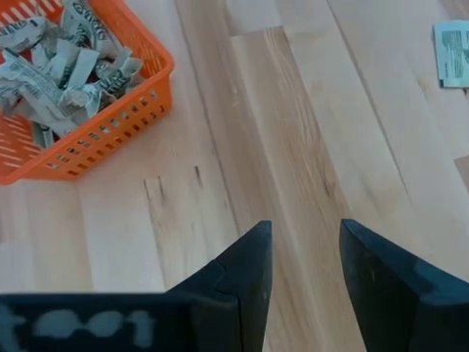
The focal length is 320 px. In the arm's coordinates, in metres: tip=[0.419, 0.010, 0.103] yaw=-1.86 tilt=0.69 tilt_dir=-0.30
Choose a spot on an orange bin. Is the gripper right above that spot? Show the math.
Orange bin: at (10, 157)
Going straight down, the gripper lands at: (295, 262)
Gap right in the picture ~ -0.164 m
Gap up in the picture ~ 0.053 m
Picture right, in the arm's axes = (cos(yaw), sin(yaw)) = (cos(-1.86), sin(-1.86)) = (-0.285, -0.958)
Picture up, in the arm's axes = (-sin(yaw), cos(yaw)) = (0.958, -0.285)
Move = gap right * picture right + gap up * picture up = -0.164 * (-0.285, -0.958) + 0.053 * (0.958, -0.285) = (0.098, 0.142) m
New position = tip + move = (0.419, 0.010) + (0.098, 0.142) = (0.517, 0.152) m
Distance to move = sqrt(0.098**2 + 0.142**2) = 0.173 m
Lined up (within 0.02 m)? 0.173 >= 0.02, so no
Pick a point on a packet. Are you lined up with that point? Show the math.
Packet: at (455, 32)
Going straight down, the gripper lands at: (295, 262)
Gap right in the picture ~ 0.137 m
Gap up in the picture ~ 0.183 m
Picture right, in the arm's axes = (cos(yaw), sin(yaw)) = (cos(-1.86), sin(-1.86)) = (-0.285, -0.958)
Picture up, in the arm's axes = (-sin(yaw), cos(yaw)) = (0.958, -0.285)
Move = gap right * picture right + gap up * picture up = 0.137 * (-0.285, -0.958) + 0.183 * (0.958, -0.285) = (0.136, -0.183) m
New position = tip + move = (0.419, 0.010) + (0.136, -0.183) = (0.555, -0.173) m
Distance to move = sqrt(0.136**2 + (-0.183)**2) = 0.228 m
Lined up (within 0.02 m)? 0.228 >= 0.02, so no
